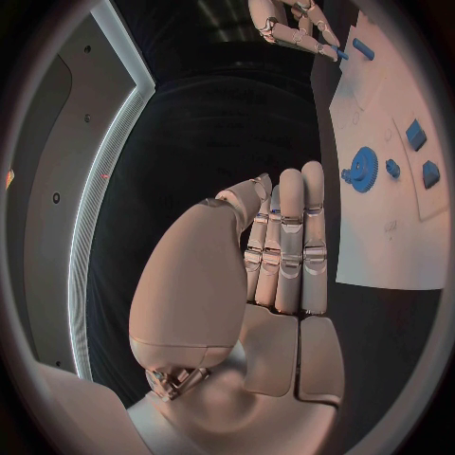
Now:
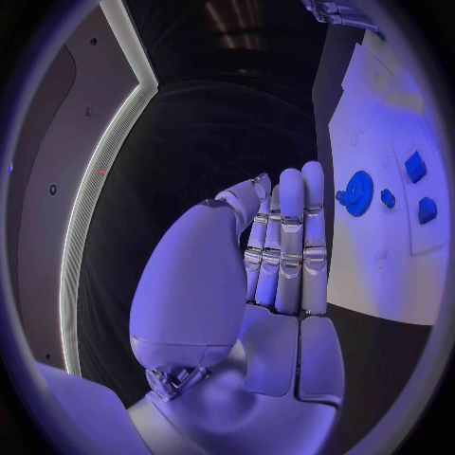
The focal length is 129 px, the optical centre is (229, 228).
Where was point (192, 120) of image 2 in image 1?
[192, 117]
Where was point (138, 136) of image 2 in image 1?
[138, 137]
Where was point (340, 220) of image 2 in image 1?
[347, 199]
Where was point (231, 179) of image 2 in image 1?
[234, 171]
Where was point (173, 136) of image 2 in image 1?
[174, 133]
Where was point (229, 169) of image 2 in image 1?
[232, 161]
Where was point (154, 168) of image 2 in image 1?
[156, 167]
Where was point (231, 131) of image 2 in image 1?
[231, 123]
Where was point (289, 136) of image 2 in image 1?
[290, 124]
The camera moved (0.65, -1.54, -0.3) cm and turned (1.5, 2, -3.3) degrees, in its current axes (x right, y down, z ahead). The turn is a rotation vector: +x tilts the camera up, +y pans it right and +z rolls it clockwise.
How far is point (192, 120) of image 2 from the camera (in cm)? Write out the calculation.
In image 1: (192, 117)
Lens distortion: too large to triangulate
Depth by eye: about 78.9 cm
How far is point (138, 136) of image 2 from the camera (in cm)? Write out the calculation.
In image 1: (138, 137)
Lens distortion: too large to triangulate
Depth by eye: about 88.4 cm
